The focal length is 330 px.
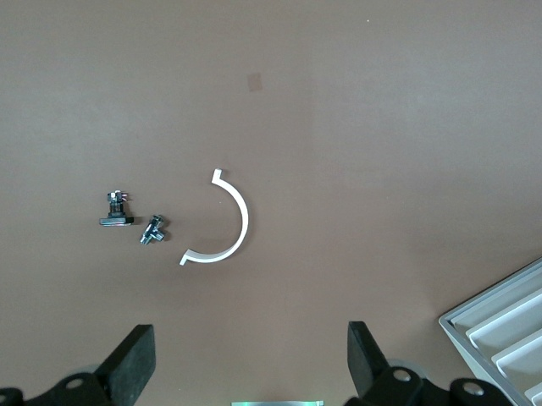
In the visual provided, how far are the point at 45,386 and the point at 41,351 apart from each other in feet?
0.27

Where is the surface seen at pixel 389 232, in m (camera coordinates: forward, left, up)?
(0.608, -0.214, -0.047)

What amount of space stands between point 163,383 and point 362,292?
17.93 inches

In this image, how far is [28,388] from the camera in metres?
0.69

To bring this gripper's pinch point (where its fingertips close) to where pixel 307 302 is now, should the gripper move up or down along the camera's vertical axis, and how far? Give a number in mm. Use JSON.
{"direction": "down", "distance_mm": 124}

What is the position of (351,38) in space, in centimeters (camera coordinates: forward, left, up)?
(55.2, -13.1, 28.5)

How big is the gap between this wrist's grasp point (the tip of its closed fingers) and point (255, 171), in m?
0.45

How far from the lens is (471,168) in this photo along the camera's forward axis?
58.2 centimetres

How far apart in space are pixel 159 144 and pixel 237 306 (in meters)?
0.34

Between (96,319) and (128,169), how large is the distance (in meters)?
0.32

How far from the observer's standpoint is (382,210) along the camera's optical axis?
602mm

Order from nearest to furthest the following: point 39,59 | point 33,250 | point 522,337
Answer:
point 522,337 → point 39,59 → point 33,250

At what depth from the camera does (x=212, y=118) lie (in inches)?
23.01

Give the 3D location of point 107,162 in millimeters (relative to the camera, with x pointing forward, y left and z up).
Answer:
(606, 307, 82)

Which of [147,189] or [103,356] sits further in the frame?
[103,356]

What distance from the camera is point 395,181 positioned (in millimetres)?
592

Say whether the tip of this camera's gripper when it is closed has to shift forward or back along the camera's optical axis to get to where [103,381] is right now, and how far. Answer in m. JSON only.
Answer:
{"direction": "back", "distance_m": 0.053}

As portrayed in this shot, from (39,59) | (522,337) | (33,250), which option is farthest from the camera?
(33,250)

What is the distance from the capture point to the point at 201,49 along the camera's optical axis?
56.4 cm

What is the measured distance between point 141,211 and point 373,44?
0.51m

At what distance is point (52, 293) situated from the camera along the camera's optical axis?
656mm

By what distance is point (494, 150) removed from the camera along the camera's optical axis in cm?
57.5

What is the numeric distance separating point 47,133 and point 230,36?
0.38 m

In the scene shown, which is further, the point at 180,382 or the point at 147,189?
the point at 180,382

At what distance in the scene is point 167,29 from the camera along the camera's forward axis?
0.56 m

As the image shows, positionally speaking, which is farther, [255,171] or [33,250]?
[33,250]

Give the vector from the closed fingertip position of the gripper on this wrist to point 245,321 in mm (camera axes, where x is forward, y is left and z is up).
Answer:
(487, 46, -167)
